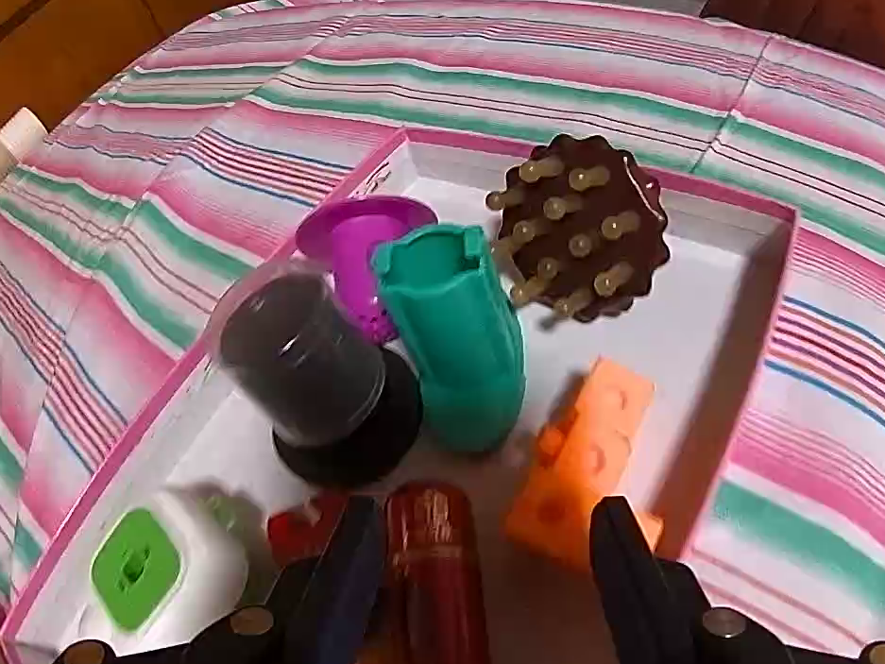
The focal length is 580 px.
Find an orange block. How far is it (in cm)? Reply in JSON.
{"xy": [594, 443], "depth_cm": 16.0}
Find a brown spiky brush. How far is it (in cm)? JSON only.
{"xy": [585, 240], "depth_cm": 17.5}
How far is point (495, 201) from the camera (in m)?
0.190
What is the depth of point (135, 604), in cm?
13.7
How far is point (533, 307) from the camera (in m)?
0.220
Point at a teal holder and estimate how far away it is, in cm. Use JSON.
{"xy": [462, 349], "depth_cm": 17.2}
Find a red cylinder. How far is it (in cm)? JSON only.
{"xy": [438, 613], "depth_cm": 14.0}
